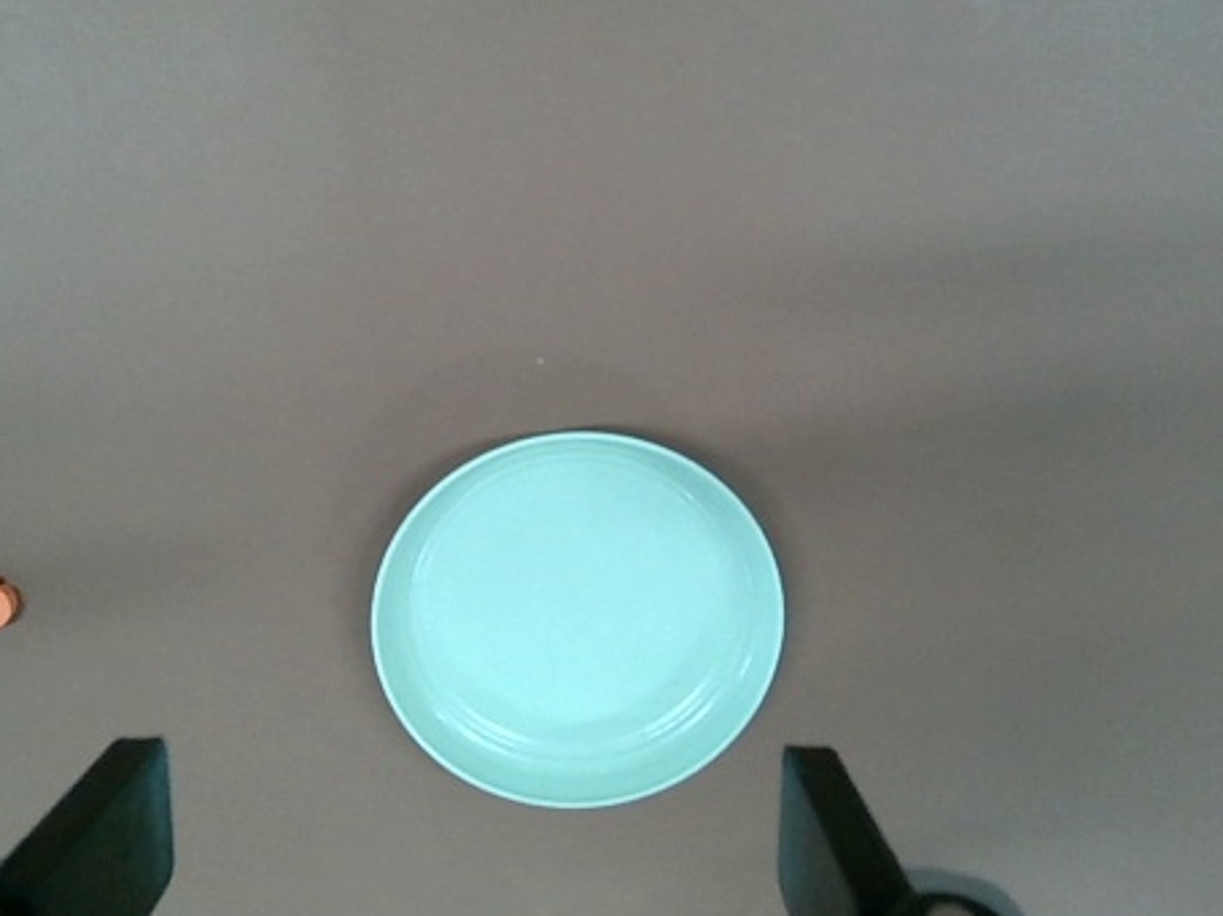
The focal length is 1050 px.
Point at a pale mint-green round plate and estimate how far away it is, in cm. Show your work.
Position in the image: (580, 612)
Opposite edges: (373, 619), (782, 619)
Span in the image = 782 - 373 = 409 px
True span ~ 19.7 cm
Depth = focal length * true span / span in the image = 1050 * 19.7 / 409 = 50.6 cm
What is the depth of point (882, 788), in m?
0.552
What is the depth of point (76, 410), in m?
0.491
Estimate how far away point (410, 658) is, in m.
0.515
